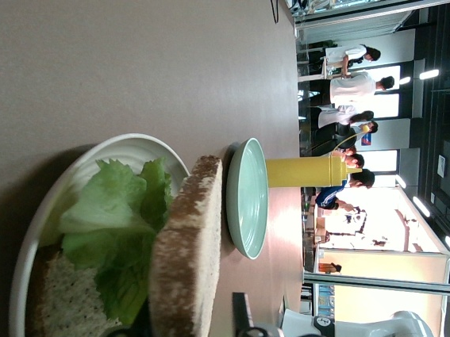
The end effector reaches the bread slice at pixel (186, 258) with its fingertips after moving 0mm to the left, 45mm up and 56mm back.
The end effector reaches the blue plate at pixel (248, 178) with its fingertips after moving 65mm to the right, 54mm up and 402mm forward.
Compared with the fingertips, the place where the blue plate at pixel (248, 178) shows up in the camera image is higher.
